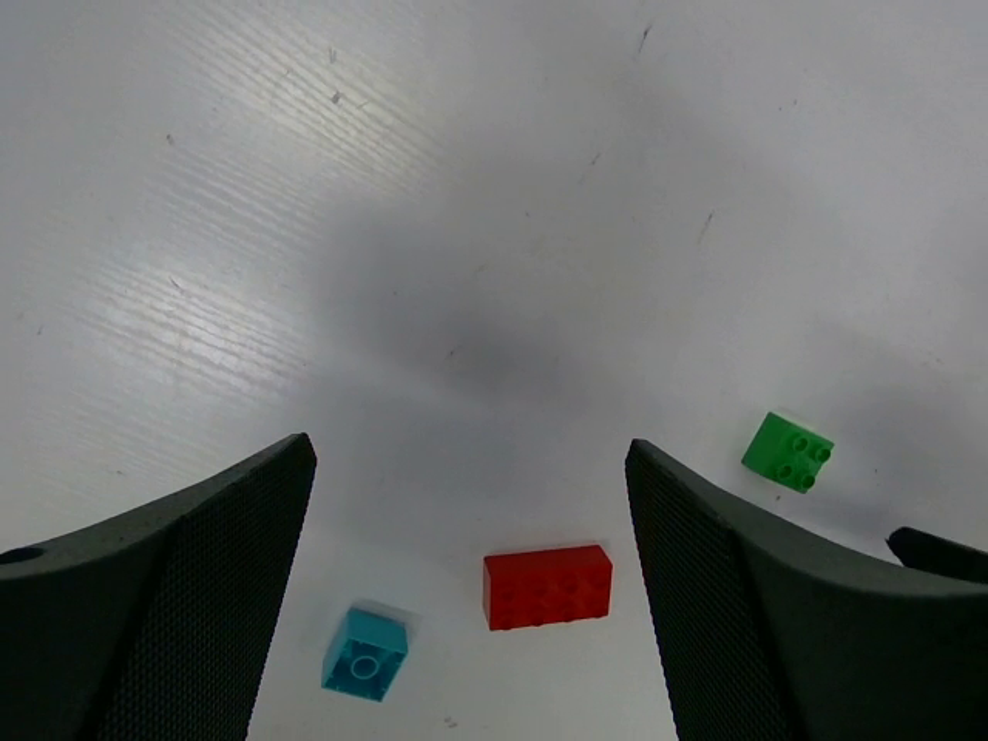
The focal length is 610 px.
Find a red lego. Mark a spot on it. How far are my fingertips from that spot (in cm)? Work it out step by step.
Where the fingertips would meet: pixel (467, 446), depth ≈ 14.9 cm
Red lego: pixel (536, 587), depth ≈ 29.8 cm
Forward = object depth − fingertip depth = 29.8 − 14.9 = 14.9 cm
Right of the fingertips ≈ 2.8 cm
Down from the fingertips ≈ 8.8 cm
Total distance = √(forward² + right² + down²) = √(14.9² + 2.8² + 8.8²) = 17.5 cm
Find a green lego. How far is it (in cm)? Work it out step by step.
Position in the image: (788, 454)
Edges: (756, 438), (818, 469)
Span in pixels = √((818 − 756)² + (469 − 438)²) = 69 px
Actual span ≈ 3.4 cm
Depth = focal length × actual span / span in pixels = 610 × 3.4 / 69 = 30.1 cm
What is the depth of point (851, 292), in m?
0.31
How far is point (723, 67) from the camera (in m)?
0.27
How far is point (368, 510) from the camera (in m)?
0.29
